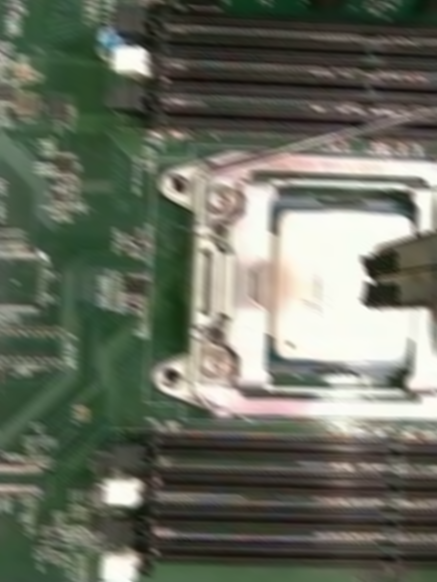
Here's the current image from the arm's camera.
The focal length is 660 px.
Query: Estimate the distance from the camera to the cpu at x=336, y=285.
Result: Its depth is about 0.191 meters.
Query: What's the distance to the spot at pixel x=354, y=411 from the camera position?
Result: 0.197 meters.
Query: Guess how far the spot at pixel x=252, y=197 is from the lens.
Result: Roughly 0.190 meters.
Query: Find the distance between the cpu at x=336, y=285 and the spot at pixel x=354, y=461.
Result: That's roughly 0.052 meters.
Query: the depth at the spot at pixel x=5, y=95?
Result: Estimated at 0.191 meters.
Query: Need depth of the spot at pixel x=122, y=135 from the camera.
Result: The camera is 0.194 meters from the spot at pixel x=122, y=135.
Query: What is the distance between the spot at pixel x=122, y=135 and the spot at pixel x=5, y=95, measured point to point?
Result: Straight line: 0.036 meters.
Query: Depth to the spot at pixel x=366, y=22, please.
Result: 0.197 meters.
